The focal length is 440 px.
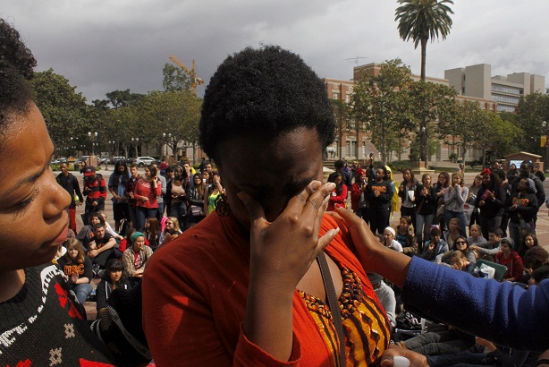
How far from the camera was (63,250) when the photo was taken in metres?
6.39

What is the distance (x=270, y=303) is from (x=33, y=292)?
69 cm

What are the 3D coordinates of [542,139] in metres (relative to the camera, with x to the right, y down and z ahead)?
(17.92, -2.96, 29.52)

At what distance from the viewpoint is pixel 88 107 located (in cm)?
4912

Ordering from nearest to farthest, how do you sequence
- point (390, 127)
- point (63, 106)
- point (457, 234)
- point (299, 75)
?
1. point (299, 75)
2. point (457, 234)
3. point (390, 127)
4. point (63, 106)

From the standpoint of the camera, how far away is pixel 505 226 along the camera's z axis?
9.65 m

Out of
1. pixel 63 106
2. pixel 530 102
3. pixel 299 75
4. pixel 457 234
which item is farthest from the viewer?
pixel 530 102

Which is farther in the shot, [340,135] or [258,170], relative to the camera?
[340,135]

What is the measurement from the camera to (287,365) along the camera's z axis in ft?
3.34

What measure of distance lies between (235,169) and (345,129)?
5389cm

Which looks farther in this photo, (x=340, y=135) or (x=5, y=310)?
(x=340, y=135)

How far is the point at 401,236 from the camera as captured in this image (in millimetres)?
8680

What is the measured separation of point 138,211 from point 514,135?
57.1m

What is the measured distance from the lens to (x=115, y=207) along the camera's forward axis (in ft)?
32.7

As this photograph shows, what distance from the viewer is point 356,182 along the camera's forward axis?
1082cm

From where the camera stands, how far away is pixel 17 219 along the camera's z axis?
3.47 feet

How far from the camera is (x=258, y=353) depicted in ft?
3.27

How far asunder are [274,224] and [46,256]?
611mm

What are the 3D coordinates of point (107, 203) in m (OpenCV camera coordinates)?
(-6.22, 0.75, 16.47)

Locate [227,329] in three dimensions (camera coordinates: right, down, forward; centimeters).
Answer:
(-12, 38, 115)

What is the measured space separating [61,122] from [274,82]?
47717 millimetres

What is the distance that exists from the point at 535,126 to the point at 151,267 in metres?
63.3

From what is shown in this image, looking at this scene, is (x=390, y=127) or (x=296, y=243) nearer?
(x=296, y=243)
